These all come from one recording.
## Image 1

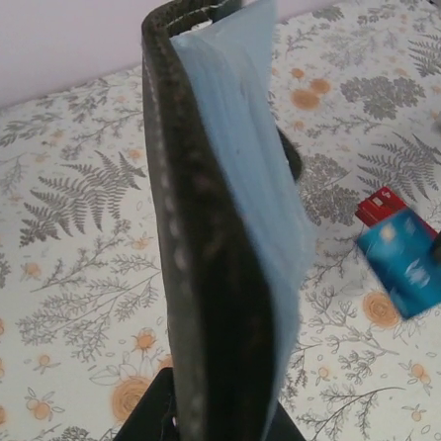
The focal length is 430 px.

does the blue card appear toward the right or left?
right

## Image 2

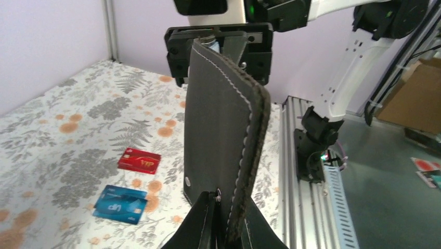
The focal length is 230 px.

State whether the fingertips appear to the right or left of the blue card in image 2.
right

